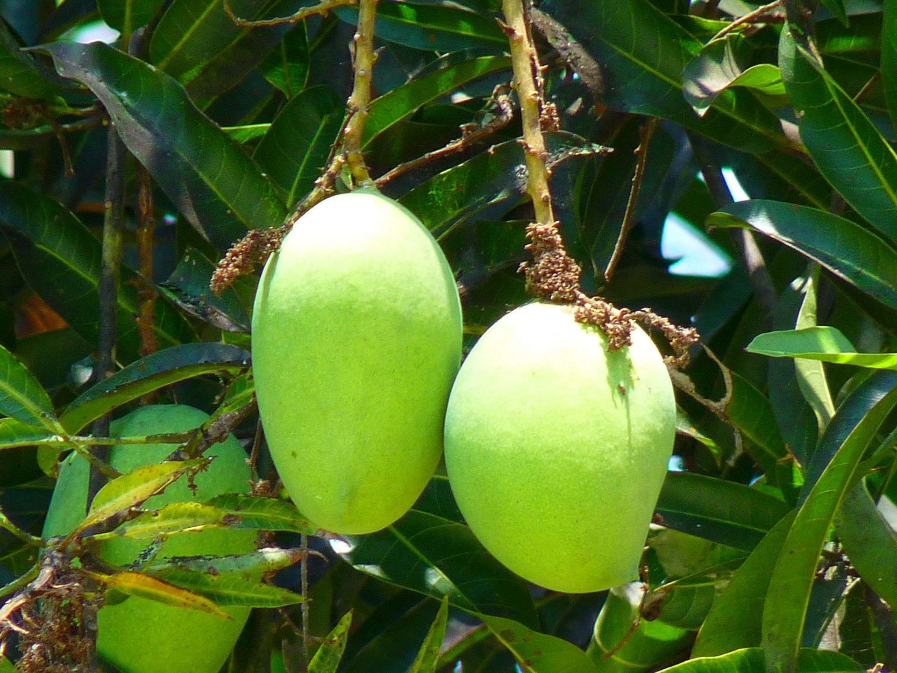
> Check: the smaller green mango seen at (560, 446) nearer than 100 centimetres to camera? True or false?
True.
> Distance of the mango tree leaf seen at (176, 143) from the lens? In cm, please.
65.9
> How far does the thin twig seen at (109, 287) lie from the point of view of this shot? In cm, please.
69.6
> distance camera the larger green mango seen at (354, 359)
In cm, please.
53.1
> Tell me the distance from the camera to pixel (358, 332). In cm, please.
53.3
> Estimate how far the larger green mango seen at (354, 359) lies from the smaller green mango seen at (560, 446) in the physical scene. In cm, please.
7.8
